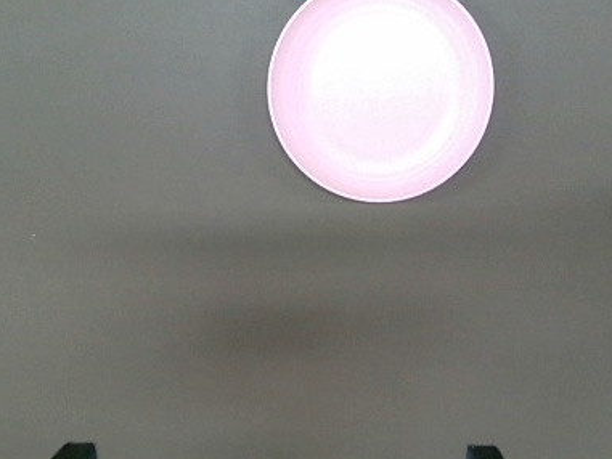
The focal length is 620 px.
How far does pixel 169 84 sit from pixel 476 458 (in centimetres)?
49.0

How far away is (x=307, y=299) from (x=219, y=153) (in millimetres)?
164

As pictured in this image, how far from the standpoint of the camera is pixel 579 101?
56.1 centimetres

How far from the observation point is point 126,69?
0.565 m

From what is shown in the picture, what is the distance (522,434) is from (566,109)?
1.078 ft

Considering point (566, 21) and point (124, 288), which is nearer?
point (566, 21)

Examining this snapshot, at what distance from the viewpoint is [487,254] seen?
59.4 centimetres

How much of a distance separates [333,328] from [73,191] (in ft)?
0.920

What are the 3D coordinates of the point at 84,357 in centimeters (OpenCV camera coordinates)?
(-22.1, 12.7, 62.7)

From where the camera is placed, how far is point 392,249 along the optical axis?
0.595 metres

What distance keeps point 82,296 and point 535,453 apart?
48.6 centimetres

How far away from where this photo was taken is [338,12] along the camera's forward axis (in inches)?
21.32

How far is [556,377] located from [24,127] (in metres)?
0.568

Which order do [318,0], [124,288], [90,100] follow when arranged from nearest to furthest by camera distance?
[318,0] → [90,100] → [124,288]

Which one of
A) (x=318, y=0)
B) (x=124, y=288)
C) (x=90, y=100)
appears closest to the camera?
(x=318, y=0)

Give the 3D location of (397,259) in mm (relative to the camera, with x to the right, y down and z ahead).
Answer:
(88, 28, 597)

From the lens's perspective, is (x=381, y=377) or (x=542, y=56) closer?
(x=542, y=56)

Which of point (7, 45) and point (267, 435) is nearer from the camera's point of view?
point (7, 45)

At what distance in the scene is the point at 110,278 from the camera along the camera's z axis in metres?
0.608

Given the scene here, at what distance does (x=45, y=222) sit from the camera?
1.960ft

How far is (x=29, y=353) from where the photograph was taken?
627 mm

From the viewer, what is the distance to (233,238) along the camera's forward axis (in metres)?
0.596

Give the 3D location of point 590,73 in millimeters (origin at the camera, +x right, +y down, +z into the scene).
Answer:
(259, -142, 555)
